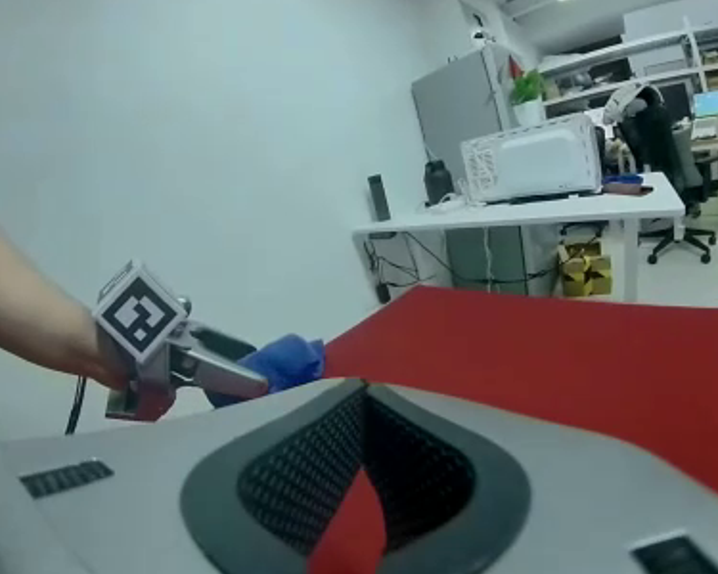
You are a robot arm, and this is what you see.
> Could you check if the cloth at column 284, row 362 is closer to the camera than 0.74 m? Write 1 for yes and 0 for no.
1
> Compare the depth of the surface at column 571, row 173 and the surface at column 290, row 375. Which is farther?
surface at column 571, row 173
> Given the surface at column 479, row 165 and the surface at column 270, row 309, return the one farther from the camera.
surface at column 270, row 309
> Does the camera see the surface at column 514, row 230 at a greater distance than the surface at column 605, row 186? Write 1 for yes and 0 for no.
1
